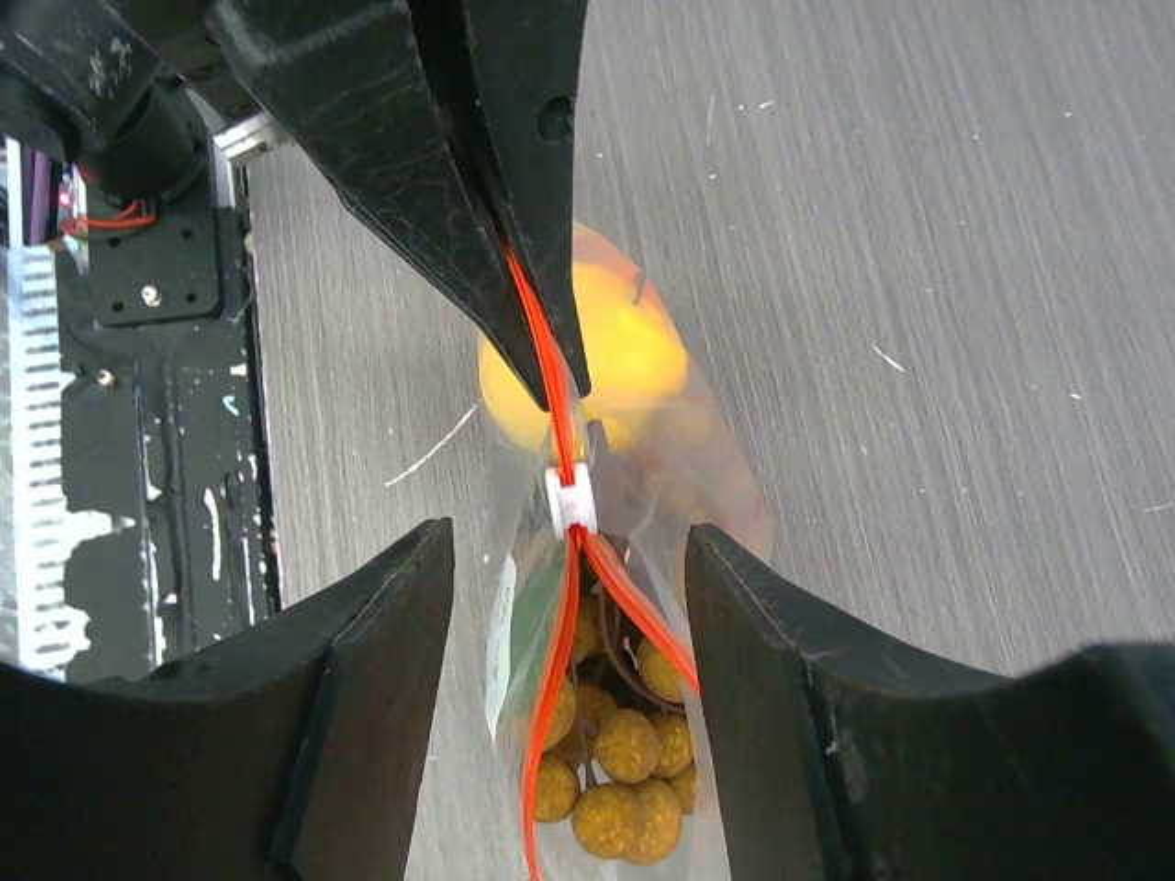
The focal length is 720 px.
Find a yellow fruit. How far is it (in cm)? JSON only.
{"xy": [557, 790], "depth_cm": 21.7}
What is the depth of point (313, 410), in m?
0.409
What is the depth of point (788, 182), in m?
0.461
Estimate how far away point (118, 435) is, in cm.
39.5
